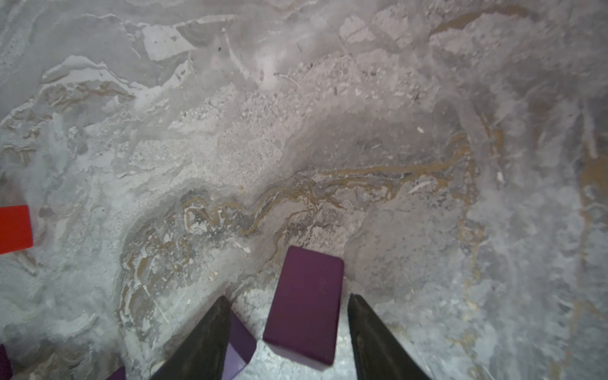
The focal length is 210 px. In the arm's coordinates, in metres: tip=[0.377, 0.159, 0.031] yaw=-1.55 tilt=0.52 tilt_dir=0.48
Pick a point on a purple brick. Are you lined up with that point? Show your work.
Purple brick: pixel (302, 306)
Where the gripper would land: (293, 308)
Error right in the picture ≈ 0.005 m
Error up in the picture ≈ 0.002 m
Picture right, in the arm's axes = (cos(yaw), sin(yaw)) = (cos(-1.55), sin(-1.55)) = (0.021, -1.000)
Picture up, in the arm's axes = (-sin(yaw), cos(yaw)) = (1.000, 0.021)
Move = error right × picture right + error up × picture up = 0.005 × (0.021, -1.000) + 0.002 × (1.000, 0.021) = (0.002, -0.005) m
New position = tip + move = (0.377, 0.159) + (0.002, -0.005) = (0.379, 0.154) m
Distance to move = √(0.002² + (-0.005)²) = 0.005 m
Lined up (within 0.02 m)? 0.005 < 0.02, so yes
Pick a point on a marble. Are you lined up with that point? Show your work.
Marble: pixel (296, 130)
Where the gripper would land: (293, 308)
Error right in the picture ≈ -0.002 m
Error up in the picture ≈ 0.078 m
Picture right, in the arm's axes = (cos(yaw), sin(yaw)) = (cos(-1.55), sin(-1.55)) = (0.021, -1.000)
Picture up, in the arm's axes = (-sin(yaw), cos(yaw)) = (1.000, 0.021)
Move = error right × picture right + error up × picture up = -0.002 × (0.021, -1.000) + 0.078 × (1.000, 0.021) = (0.078, 0.004) m
New position = tip + move = (0.377, 0.159) + (0.078, 0.004) = (0.455, 0.163) m
Distance to move = √(0.078² + 0.004²) = 0.078 m
Lined up (within 0.02 m)? 0.078 ≥ 0.02, so no
